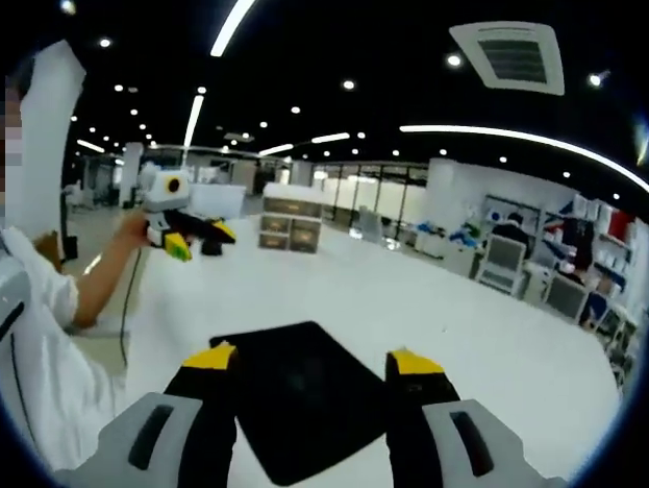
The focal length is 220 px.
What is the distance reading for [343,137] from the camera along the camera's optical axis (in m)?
4.798

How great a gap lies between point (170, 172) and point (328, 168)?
5912mm

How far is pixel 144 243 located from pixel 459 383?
59.5cm

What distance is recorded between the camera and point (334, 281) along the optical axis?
0.639 metres

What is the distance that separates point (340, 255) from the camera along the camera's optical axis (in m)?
0.908

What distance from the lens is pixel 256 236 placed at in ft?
3.376

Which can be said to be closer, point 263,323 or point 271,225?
point 263,323

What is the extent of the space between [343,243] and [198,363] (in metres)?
1.113

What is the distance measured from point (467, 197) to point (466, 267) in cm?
275.1

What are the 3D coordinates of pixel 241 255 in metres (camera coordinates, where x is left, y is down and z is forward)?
(0.283, 0.040, 0.714)

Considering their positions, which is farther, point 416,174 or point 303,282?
point 416,174

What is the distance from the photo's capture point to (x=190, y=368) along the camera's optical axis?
0.225 feet

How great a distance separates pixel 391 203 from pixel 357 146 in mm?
1766

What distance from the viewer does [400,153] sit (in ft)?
16.572

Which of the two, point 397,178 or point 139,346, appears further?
point 397,178

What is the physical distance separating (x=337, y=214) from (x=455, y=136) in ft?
12.007

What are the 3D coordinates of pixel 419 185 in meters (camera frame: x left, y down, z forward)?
(-2.373, -1.480, 5.033)

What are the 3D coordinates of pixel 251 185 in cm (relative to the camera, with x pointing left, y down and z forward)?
(211.5, -173.1, 604.5)

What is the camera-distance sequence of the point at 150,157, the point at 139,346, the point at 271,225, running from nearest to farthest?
the point at 139,346
the point at 271,225
the point at 150,157

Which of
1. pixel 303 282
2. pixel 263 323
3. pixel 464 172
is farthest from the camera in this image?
pixel 464 172

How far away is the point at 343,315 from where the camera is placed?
452 millimetres

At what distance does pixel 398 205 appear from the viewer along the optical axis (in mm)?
5434

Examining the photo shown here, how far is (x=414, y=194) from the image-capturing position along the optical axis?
5140mm
